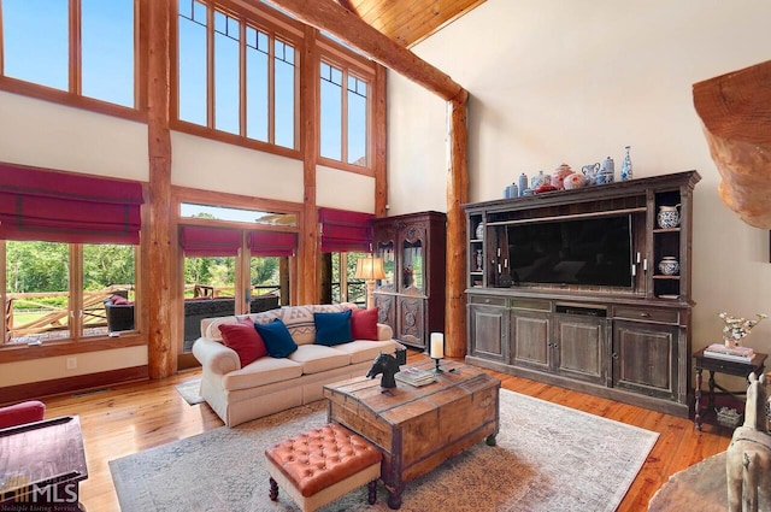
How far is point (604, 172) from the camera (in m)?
3.824
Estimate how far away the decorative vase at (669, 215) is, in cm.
335.9
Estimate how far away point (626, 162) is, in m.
3.719
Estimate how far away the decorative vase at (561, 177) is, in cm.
418.8
